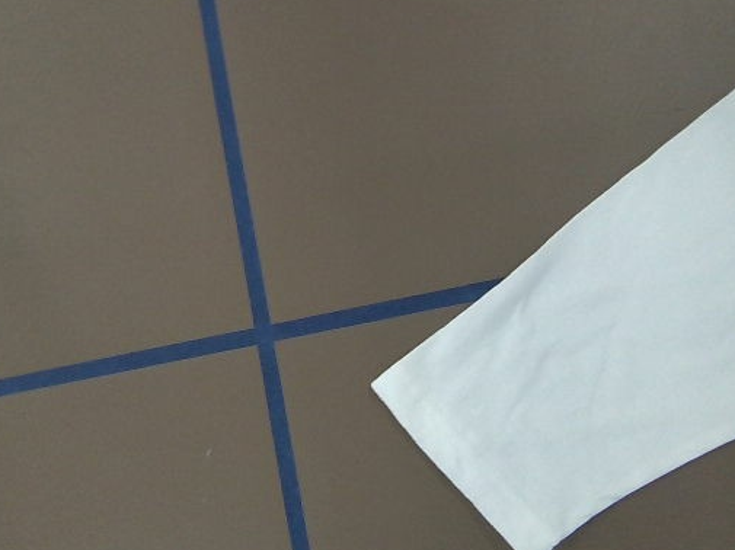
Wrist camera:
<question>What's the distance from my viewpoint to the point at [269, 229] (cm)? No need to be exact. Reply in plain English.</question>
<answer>The point at [269, 229] sits about 39 centimetres away.</answer>
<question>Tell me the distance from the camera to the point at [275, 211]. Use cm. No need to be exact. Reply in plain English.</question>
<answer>The depth is 39 centimetres.</answer>
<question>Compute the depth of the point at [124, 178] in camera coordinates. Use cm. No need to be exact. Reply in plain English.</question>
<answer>I'd estimate 39 centimetres.</answer>
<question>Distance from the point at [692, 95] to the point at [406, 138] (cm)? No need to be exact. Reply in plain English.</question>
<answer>My estimate is 16 centimetres.</answer>
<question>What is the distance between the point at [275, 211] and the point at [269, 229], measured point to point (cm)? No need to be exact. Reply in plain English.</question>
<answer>Looks like 1 centimetre.</answer>
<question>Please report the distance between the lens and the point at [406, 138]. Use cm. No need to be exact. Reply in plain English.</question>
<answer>It's roughly 40 centimetres from the lens.</answer>
